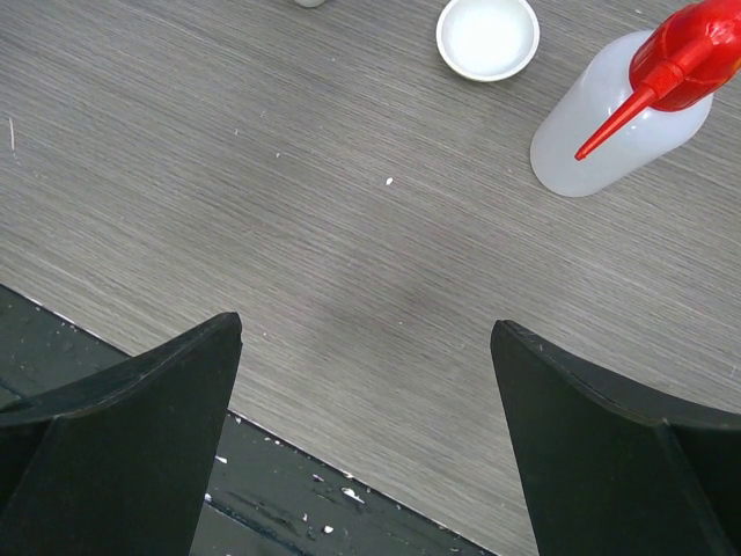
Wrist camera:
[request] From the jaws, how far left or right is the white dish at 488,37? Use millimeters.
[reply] right: 79 mm
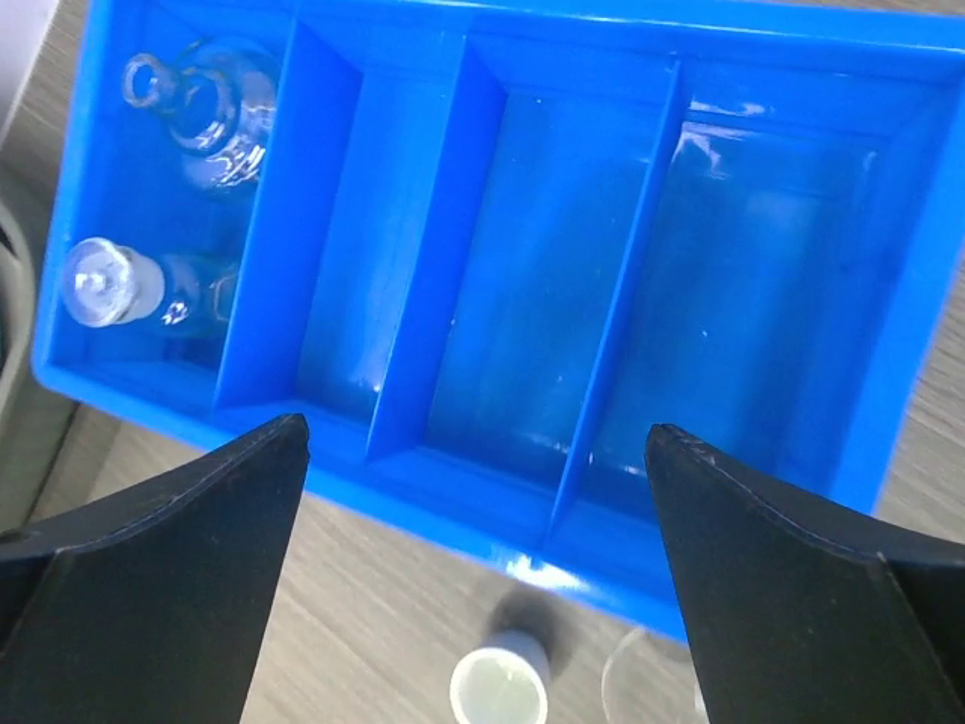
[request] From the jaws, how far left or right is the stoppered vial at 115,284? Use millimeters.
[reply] left: 153 mm
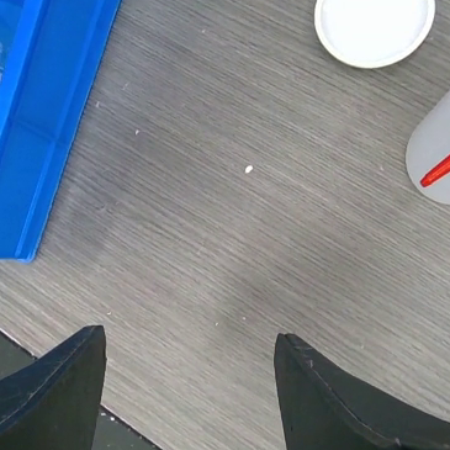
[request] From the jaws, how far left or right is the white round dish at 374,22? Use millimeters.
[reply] right: 106 mm
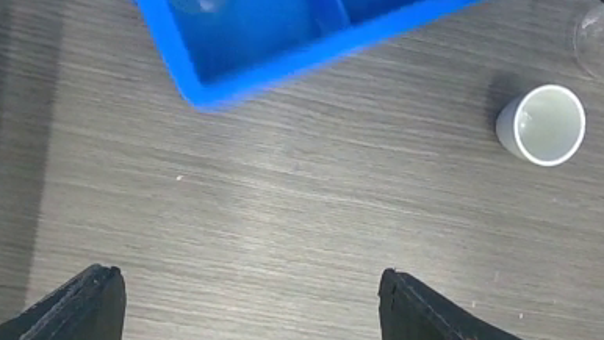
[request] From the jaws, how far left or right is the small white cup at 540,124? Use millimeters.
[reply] right: 176 mm
